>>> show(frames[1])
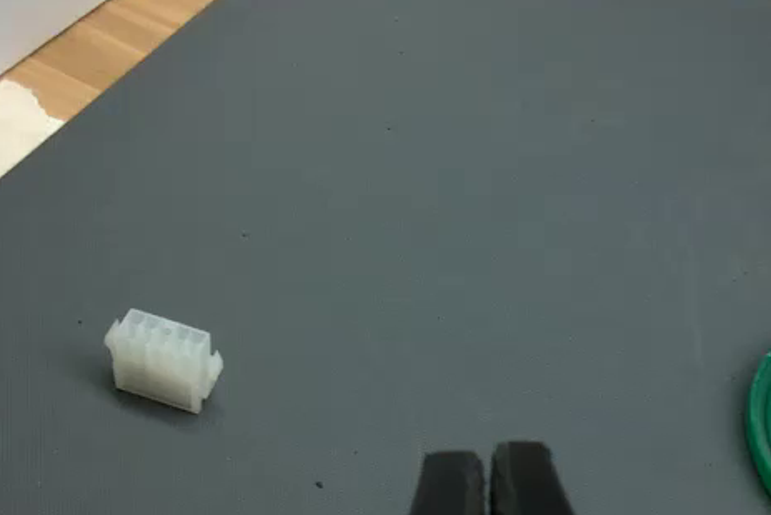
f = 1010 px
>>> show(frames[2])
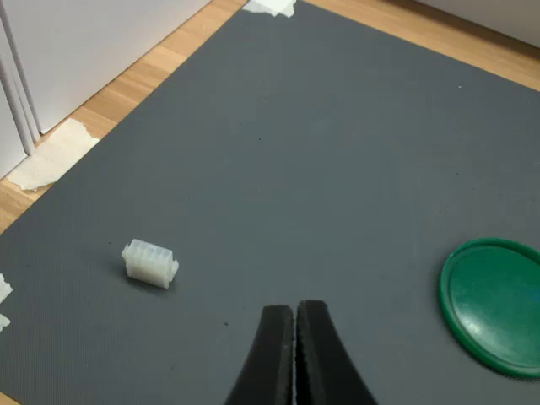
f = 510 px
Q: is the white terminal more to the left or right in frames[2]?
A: left
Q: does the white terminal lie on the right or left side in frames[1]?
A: left
